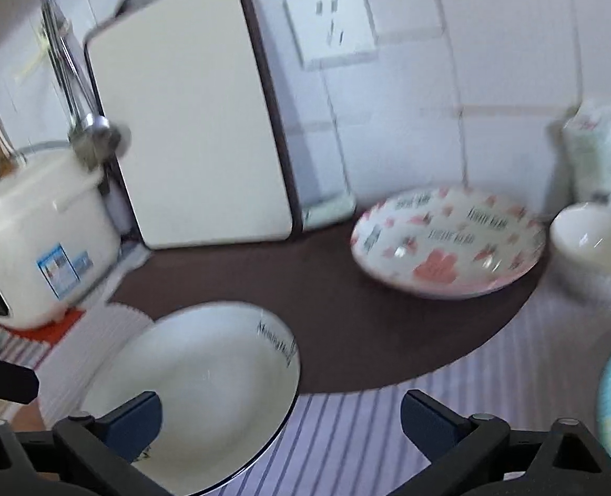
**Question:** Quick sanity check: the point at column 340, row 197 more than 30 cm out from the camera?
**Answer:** yep

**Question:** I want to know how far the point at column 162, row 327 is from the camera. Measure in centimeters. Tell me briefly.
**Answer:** Looks like 36.2 cm.

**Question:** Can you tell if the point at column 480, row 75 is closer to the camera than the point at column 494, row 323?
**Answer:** nope

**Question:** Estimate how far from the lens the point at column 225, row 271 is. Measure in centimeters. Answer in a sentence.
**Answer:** The camera is 46.2 cm from the point at column 225, row 271.

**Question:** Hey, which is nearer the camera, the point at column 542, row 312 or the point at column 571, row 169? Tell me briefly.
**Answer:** Closer: the point at column 542, row 312

